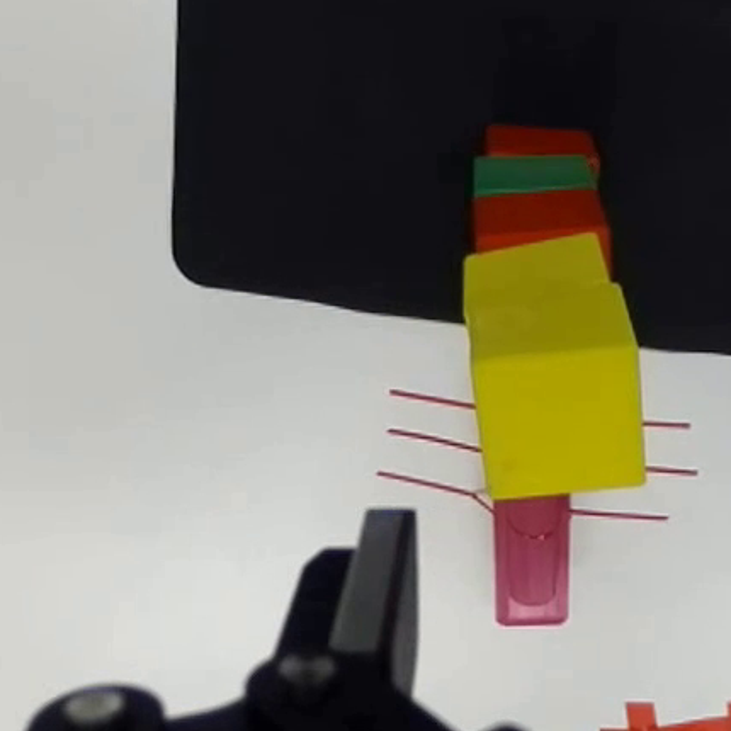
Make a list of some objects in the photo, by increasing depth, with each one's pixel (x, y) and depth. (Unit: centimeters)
- yellow block: [536, 269]; 40.9 cm
- red block: [514, 220]; 45.5 cm
- green block: [492, 175]; 50.5 cm
- red block: [500, 140]; 55.8 cm
- red block: [531, 534]; 67.9 cm

